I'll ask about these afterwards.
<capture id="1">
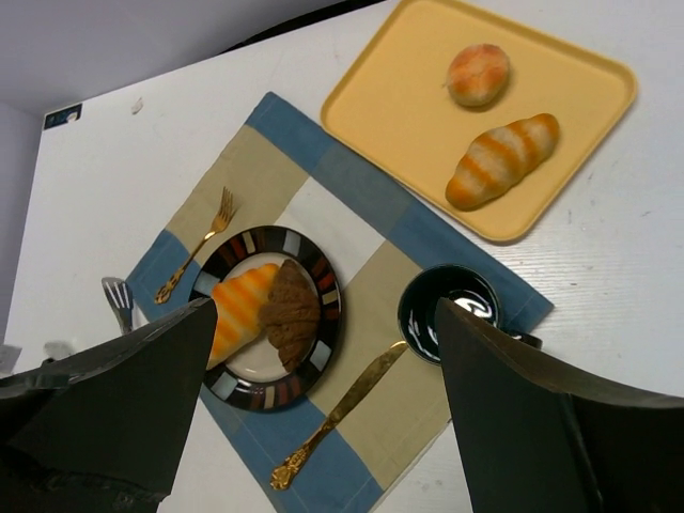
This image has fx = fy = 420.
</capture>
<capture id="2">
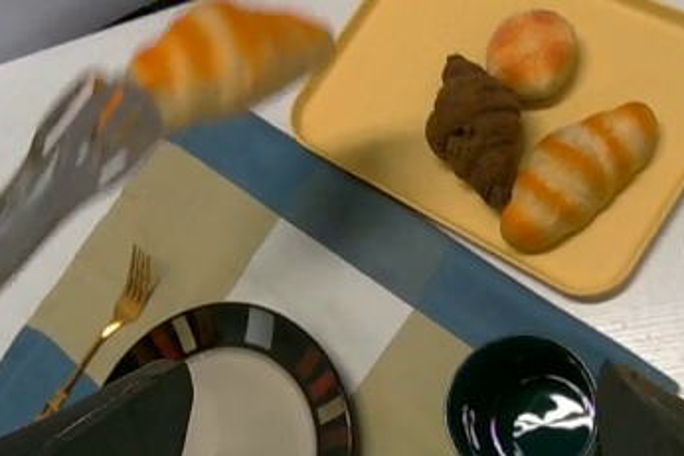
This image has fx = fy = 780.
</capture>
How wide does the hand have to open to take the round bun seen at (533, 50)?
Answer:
0.065 metres
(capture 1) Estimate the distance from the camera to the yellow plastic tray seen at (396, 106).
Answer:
0.516 metres
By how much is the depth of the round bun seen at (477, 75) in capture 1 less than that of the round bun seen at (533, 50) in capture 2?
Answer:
0.103 metres
